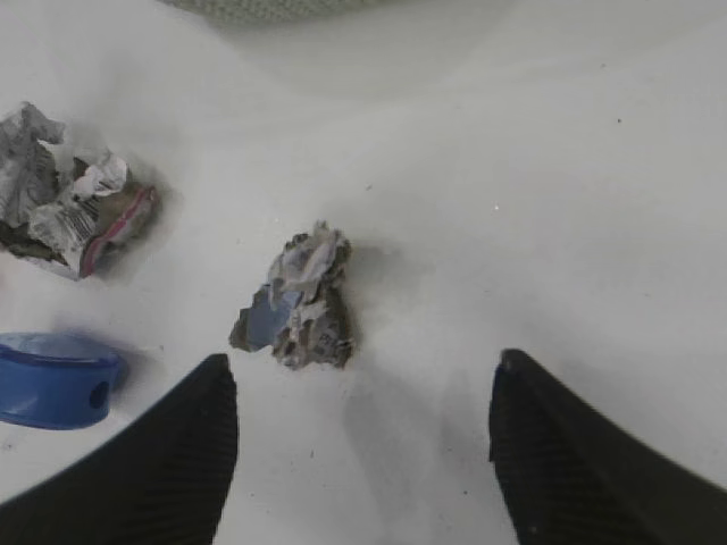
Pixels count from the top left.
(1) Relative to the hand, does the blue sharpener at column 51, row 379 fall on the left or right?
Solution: The blue sharpener at column 51, row 379? left.
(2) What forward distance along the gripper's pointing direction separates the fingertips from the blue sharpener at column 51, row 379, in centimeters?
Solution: About 2.3 centimeters.
